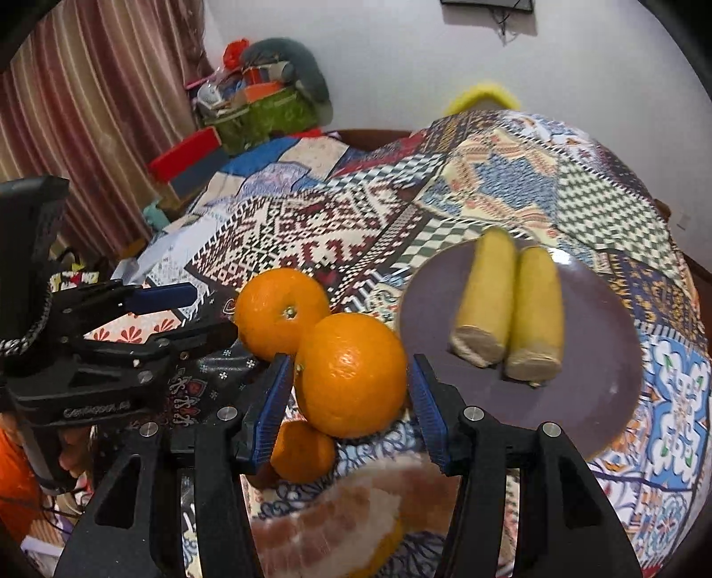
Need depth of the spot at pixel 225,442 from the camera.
That's 6.4 cm.

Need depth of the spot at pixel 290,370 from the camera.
That's 11.2 cm.

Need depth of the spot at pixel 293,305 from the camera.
That's 16.3 cm.

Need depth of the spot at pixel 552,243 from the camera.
That's 23.4 cm.

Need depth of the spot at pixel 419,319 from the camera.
That's 17.9 cm.

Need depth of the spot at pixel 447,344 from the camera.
That's 16.8 cm.

